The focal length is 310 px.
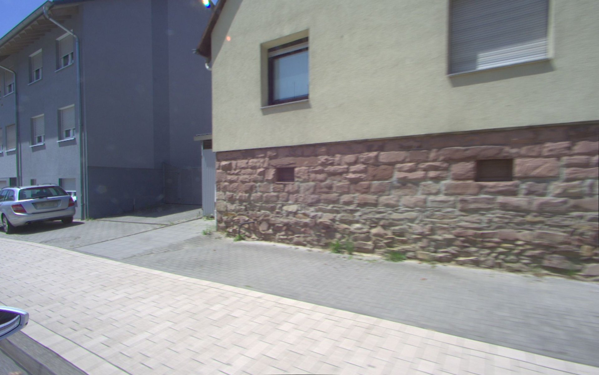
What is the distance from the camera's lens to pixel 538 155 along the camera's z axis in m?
4.27

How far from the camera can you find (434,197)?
5.04 meters

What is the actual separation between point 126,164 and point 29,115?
643 cm

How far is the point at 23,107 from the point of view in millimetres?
14965

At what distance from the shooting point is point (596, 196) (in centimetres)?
401

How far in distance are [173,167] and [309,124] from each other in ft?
31.9

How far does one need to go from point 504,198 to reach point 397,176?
1.58m

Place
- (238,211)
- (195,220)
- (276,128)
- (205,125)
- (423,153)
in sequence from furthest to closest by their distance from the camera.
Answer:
(205,125), (195,220), (238,211), (276,128), (423,153)

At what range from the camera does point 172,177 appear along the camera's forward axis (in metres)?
13.7

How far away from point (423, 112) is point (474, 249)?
225cm

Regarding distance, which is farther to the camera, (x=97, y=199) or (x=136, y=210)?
(x=136, y=210)

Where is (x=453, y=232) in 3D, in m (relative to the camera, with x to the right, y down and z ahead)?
(2.45, 0.60, 4.89)

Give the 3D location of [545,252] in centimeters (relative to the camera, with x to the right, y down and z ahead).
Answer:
(344, 80, 430)

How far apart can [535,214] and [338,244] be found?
3.11 m

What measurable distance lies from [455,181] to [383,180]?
3.76 ft

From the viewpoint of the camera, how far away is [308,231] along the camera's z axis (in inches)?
249

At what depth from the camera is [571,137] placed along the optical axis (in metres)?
4.09

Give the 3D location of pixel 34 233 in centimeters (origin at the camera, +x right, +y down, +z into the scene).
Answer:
(-806, 116, 929)

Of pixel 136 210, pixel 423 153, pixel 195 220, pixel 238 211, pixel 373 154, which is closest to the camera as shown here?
pixel 423 153

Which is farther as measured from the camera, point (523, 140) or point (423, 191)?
point (423, 191)

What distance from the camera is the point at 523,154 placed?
14.4ft

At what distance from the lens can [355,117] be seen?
18.6 feet

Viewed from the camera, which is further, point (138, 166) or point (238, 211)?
point (138, 166)
